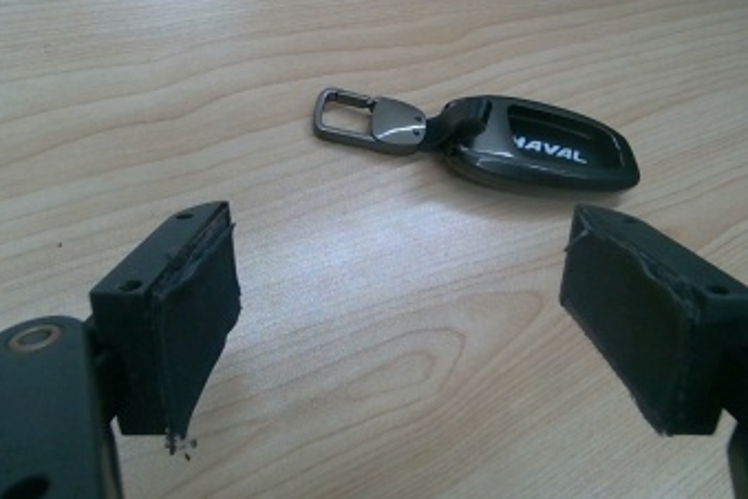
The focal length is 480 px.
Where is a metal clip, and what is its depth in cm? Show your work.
Pixel: (396, 135)
Endpoints: (317, 109), (424, 133)
Apparent size = √((424 - 317)² + (133 - 109)²) = 110 px
Real size ≈ 4.3 cm
Distance from the camera = focal length · real size / apparent size = 480 · 4.3 / 110 = 18.8 cm
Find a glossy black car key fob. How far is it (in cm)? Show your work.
Pixel: (517, 144)
Endpoints: (317, 111), (636, 164)
Apparent size = √((636 - 317)² + (164 - 111)²) = 323 px
Real size ≈ 13.3 cm
Distance from the camera = focal length · real size / apparent size = 480 · 13.3 / 323 = 19.8 cm
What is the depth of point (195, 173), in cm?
15.9
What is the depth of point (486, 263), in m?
0.174
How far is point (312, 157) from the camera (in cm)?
17.5
